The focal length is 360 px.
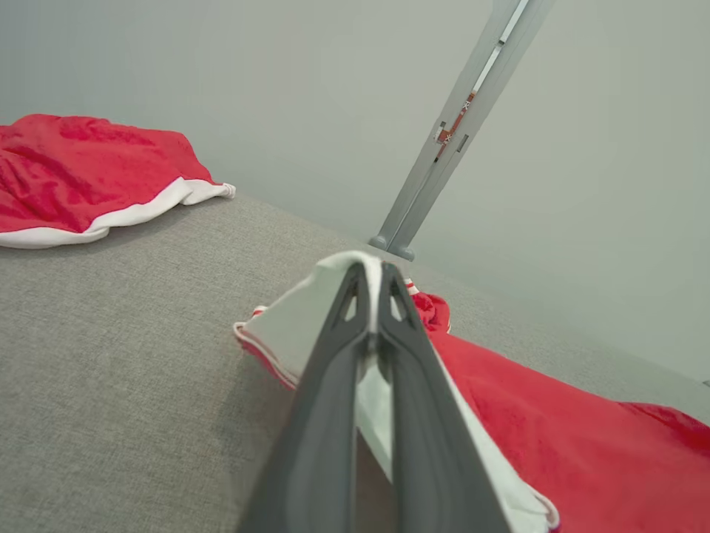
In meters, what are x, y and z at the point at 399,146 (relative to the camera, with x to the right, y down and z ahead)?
(0.085, -0.228, 0.677)

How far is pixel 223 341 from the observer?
0.254 meters

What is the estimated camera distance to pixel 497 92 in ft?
2.012

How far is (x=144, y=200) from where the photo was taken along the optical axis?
0.306 meters

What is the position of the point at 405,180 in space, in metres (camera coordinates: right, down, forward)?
(0.102, -0.172, 0.713)

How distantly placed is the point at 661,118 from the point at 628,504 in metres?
0.675

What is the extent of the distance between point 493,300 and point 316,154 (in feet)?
1.406

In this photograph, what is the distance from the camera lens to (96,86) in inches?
25.84

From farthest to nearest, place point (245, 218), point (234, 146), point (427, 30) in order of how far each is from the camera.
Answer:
1. point (234, 146)
2. point (427, 30)
3. point (245, 218)

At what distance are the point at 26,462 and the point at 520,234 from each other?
79.3 centimetres

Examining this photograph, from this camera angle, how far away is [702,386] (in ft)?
1.838

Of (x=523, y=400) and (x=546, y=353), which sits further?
(x=546, y=353)

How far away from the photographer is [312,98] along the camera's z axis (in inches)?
25.30

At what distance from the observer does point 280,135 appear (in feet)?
2.238

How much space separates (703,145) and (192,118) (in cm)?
96.6

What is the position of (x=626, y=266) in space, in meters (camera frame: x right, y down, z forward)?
(0.605, 0.001, 0.777)

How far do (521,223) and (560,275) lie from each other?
0.569 feet

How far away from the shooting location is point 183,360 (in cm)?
23.2

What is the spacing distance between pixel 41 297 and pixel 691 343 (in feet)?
4.133

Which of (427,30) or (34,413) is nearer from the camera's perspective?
(34,413)

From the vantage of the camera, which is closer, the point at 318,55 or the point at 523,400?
the point at 523,400

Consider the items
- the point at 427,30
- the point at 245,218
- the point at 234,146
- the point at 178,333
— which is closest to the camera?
the point at 178,333

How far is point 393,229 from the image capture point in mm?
773
